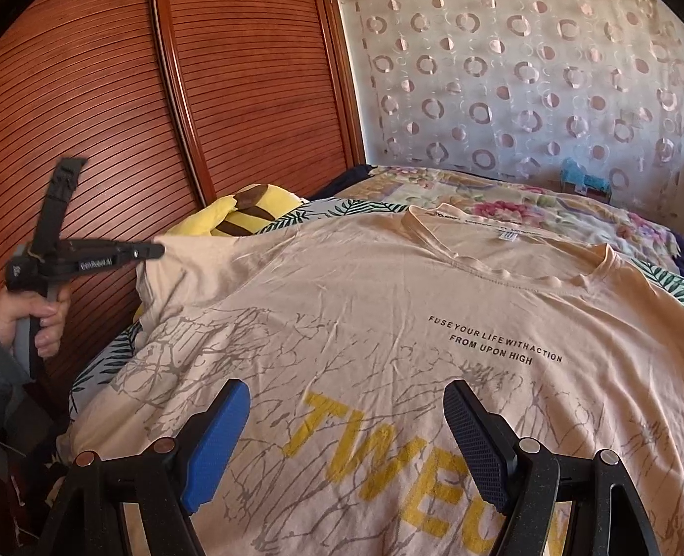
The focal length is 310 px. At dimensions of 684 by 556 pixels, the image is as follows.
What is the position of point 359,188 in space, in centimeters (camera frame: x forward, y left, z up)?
(121.4, -7.0, 36.5)

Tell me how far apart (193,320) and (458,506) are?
1.107 ft

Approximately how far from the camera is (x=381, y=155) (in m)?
2.280

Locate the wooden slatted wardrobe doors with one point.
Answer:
(101, 114)

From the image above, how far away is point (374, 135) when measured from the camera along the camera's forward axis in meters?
2.214

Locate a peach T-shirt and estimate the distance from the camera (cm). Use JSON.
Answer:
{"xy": [398, 323], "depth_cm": 29.9}

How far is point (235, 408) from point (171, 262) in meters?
0.330

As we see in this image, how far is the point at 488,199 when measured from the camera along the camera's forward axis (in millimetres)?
1094

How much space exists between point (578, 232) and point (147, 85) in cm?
140.9

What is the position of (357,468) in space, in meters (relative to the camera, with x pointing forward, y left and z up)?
(0.178, -0.010, -0.128)

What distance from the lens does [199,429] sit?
0.080 meters

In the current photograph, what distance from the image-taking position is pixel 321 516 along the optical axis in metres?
0.151

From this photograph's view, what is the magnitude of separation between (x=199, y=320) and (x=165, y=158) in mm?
635

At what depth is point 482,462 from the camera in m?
0.073

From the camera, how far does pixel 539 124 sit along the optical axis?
141.7 cm

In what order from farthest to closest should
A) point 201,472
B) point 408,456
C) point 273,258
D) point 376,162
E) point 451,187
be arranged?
1. point 376,162
2. point 451,187
3. point 273,258
4. point 408,456
5. point 201,472

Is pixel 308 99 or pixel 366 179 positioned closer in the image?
pixel 308 99

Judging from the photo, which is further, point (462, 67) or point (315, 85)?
point (462, 67)

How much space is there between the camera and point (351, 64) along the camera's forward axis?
193.7 cm
